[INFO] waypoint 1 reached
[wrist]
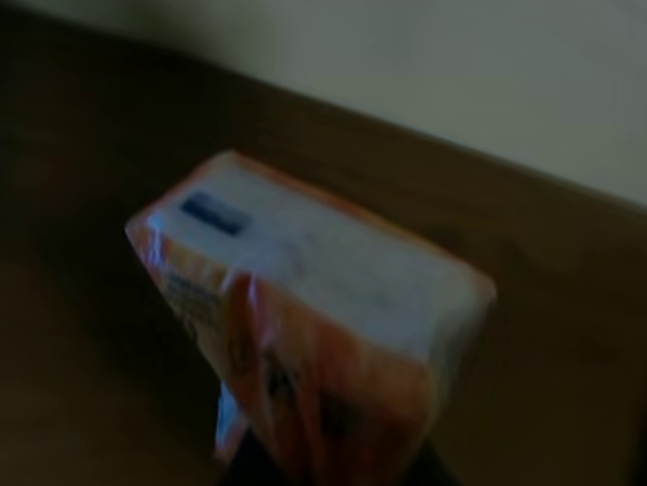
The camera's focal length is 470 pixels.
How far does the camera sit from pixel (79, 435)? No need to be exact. About 181 mm.
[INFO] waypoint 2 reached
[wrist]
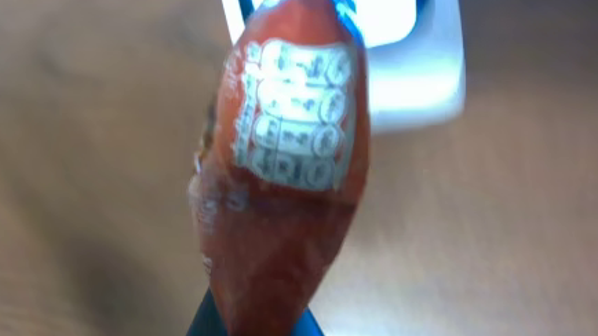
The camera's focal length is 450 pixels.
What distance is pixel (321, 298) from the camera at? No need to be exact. About 240 mm.
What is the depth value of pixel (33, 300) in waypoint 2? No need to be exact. Roughly 285 mm.
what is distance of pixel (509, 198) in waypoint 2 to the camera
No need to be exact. Depth: 218 mm.
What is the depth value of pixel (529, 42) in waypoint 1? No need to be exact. 243 mm from the camera.
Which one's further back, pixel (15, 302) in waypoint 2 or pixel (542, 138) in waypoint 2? Pixel (15, 302) in waypoint 2 is more distant.
